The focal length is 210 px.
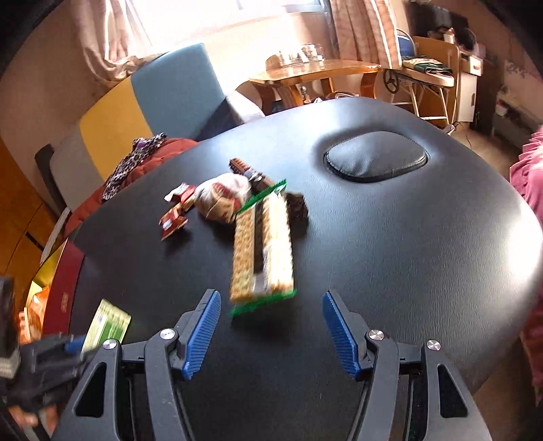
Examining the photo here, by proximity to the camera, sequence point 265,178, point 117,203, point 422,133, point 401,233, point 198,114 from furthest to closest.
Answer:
point 198,114 > point 117,203 > point 422,133 > point 265,178 > point 401,233

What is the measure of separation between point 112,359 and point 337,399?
130 millimetres

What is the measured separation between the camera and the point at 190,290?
18.9cm

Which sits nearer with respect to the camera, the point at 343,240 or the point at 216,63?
the point at 343,240

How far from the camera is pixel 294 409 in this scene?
0.344 feet

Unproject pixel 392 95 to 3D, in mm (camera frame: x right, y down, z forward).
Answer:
(879, -1033, 1059)

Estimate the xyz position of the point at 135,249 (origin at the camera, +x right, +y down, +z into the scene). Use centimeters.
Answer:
(-19.8, 1.7, 25.9)

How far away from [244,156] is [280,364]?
0.302 m

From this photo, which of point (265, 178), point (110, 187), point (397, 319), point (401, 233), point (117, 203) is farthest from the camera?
point (110, 187)

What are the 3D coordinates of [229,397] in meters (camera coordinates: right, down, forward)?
(-0.030, 0.118, 0.120)

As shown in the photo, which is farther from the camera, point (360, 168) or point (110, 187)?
point (110, 187)

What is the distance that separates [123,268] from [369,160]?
14.64 inches

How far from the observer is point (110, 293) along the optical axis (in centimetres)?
22.0

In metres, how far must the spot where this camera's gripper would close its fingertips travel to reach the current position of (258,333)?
0.042

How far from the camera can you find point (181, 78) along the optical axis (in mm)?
663

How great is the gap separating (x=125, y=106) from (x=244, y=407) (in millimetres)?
1129

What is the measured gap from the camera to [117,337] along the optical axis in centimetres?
16.6

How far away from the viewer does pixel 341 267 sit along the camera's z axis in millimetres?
164

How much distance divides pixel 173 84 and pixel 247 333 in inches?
39.76

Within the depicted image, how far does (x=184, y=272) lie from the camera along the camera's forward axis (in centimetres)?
20.6

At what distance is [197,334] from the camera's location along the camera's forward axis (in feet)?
0.258

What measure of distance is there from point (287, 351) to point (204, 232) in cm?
16.2

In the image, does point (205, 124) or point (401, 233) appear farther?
point (205, 124)

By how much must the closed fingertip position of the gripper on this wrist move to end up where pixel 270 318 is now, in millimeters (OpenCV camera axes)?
(-1, 25, 24)

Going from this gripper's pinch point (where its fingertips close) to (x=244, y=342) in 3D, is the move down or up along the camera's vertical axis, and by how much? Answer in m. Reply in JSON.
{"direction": "down", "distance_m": 0.044}

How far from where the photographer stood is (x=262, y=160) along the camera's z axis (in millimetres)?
302

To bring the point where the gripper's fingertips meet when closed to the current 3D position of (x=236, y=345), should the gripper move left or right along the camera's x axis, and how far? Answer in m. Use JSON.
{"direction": "left", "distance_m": 0.028}
